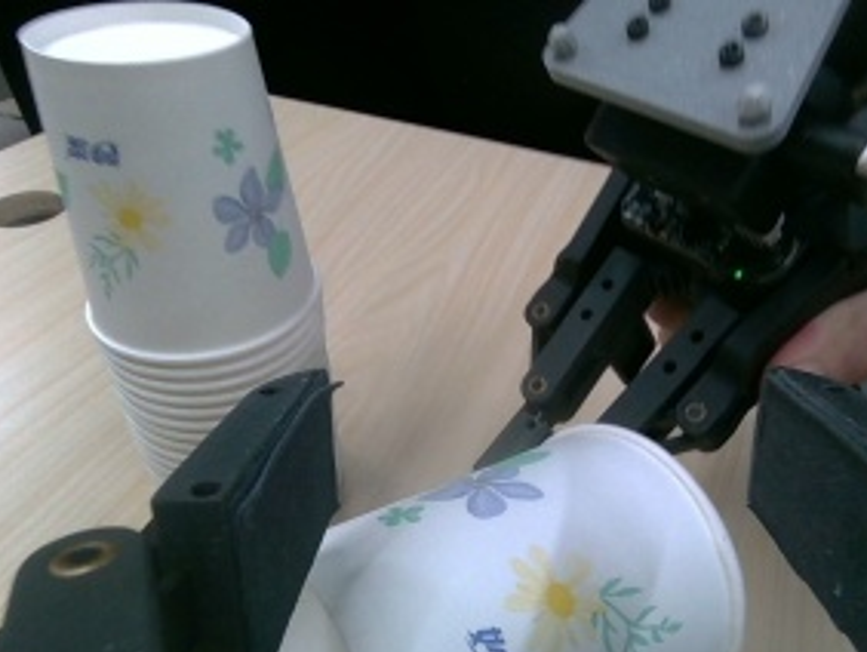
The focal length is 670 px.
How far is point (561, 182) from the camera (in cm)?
51.9
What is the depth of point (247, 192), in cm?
17.9
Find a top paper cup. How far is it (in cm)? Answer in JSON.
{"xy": [142, 69], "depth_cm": 15.1}
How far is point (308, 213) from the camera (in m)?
0.456
